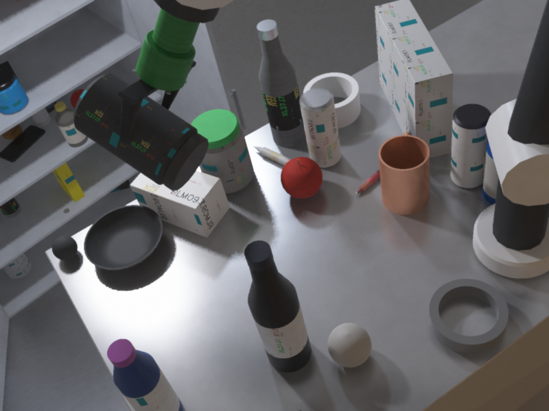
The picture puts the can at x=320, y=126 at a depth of 1.05 meters.
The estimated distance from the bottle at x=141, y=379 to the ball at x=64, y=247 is 0.36 meters.
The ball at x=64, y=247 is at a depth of 1.06 meters.
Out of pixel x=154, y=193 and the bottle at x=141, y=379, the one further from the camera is pixel x=154, y=193.
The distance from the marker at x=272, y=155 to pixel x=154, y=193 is 0.22 meters.
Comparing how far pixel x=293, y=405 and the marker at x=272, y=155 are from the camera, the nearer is pixel x=293, y=405.
